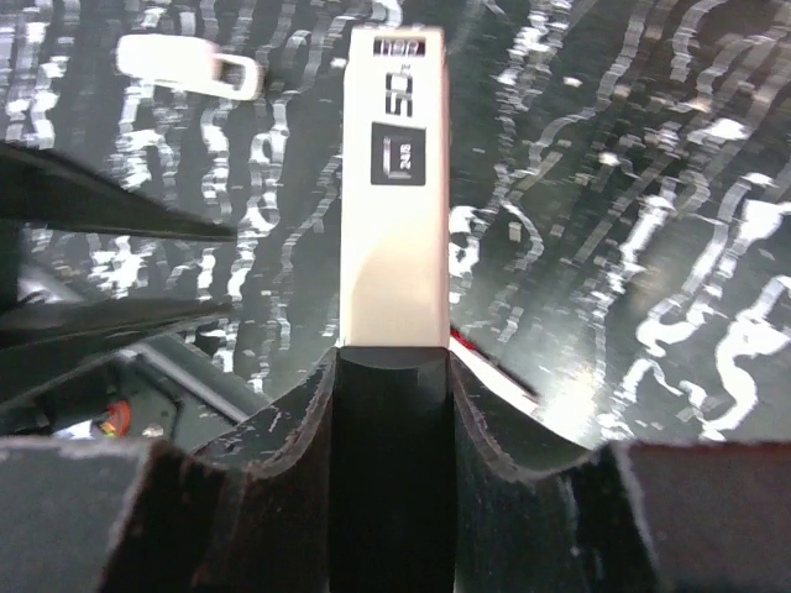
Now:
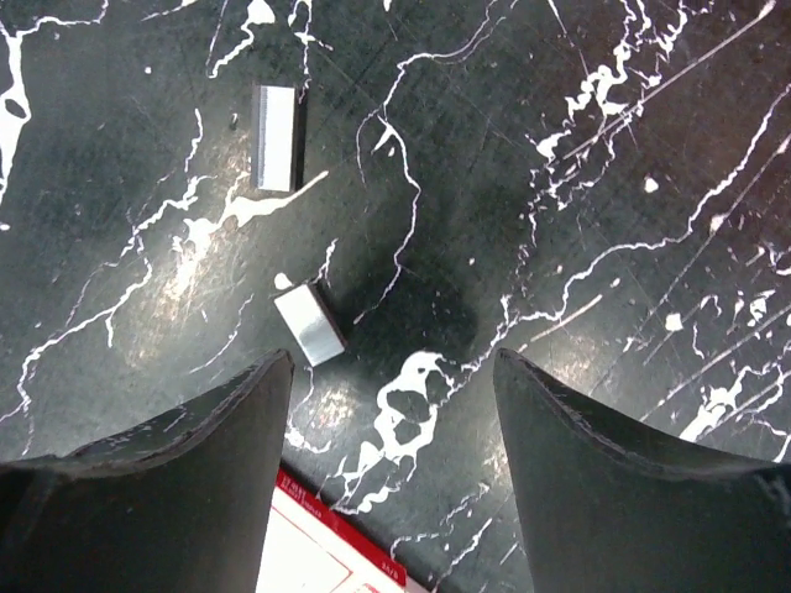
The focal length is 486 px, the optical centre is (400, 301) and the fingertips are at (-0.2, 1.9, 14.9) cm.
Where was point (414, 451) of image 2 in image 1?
[469, 268]
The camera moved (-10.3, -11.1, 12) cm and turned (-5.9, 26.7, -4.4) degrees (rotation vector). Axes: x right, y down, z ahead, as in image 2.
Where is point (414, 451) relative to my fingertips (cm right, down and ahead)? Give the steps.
In image 1: (469, 268)
Lens distortion: small
With the camera's turn undone = (469, 268) rotated by (5.9, -26.7, 4.4) degrees = (240, 210)
Disparity in y = 210 - 451 = -241 px
Pixels from centre = 210 - 301 = -91 px
Depth = (focal length * move down - pixels from centre * move ahead) / disparity = (486 * (-11.1) - (-91) * 12) / (-241) = (-5394.6 - (-1092)) / (-241) = -4302.6 / (-241) = 17.9 cm
Right of the camera = (x - centre x) * depth / focal length = (414 - 400) * 17.9 / 486 = 0.5 cm
Down from the camera = (y - centre y) * depth / focal length = (451 - 301) * 17.9 / 486 = 5.5 cm
From the fingertips = (right, down, depth) - fingertips = (0.5, 5.5, 17.9) - (-0.2, 1.9, 14.9) = (0.7, 3.6, 3.0) cm
Is that point where the fingertips would close? no
